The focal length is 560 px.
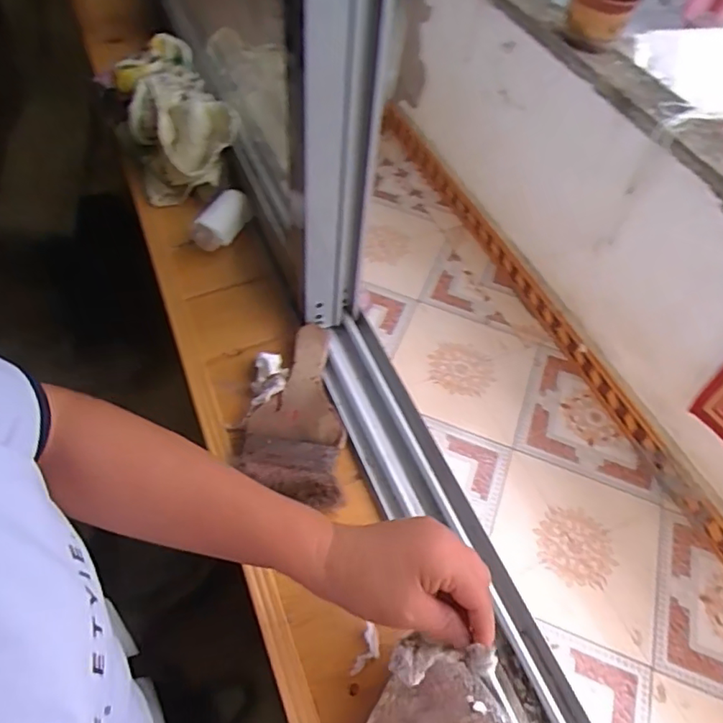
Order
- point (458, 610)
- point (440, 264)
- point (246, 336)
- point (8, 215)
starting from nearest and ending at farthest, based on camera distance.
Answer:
point (458, 610) < point (246, 336) < point (8, 215) < point (440, 264)

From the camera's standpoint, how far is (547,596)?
133.2cm

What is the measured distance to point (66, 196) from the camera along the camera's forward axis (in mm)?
1324

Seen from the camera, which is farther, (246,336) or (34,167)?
(34,167)

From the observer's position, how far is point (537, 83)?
5.296 feet

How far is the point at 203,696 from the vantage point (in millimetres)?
1111

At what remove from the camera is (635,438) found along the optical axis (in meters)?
1.542

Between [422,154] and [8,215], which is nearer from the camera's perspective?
[8,215]

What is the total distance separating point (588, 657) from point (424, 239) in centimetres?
139.0

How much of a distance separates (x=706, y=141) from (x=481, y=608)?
1.250 metres

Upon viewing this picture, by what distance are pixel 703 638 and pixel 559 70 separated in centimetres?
145.6

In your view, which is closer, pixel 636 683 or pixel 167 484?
pixel 167 484

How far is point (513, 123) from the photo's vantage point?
5.885 feet

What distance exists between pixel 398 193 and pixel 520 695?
6.778 ft

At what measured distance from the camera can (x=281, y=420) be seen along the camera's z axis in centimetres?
52.9

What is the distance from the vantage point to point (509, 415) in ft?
5.344

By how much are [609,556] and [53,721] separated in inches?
56.81

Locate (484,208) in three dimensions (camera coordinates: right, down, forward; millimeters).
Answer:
(450, -557, 2037)

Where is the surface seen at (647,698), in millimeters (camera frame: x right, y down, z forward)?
(624, 737, 1219)

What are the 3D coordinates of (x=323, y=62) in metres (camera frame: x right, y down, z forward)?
(-0.026, -0.209, 0.390)

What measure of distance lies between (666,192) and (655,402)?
53.2 centimetres

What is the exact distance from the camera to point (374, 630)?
0.440 meters

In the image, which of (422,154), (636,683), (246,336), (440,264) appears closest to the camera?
(246,336)
